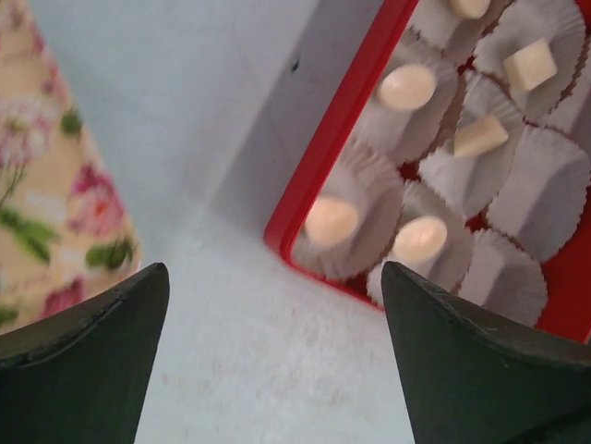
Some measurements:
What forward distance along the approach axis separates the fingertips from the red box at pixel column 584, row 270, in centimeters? 6.1 centimeters
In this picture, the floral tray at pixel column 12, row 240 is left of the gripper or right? Left
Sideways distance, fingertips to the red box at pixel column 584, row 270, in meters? Right by 0.206 meters
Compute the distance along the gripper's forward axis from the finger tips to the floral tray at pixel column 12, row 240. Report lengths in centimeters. 5.6 centimeters
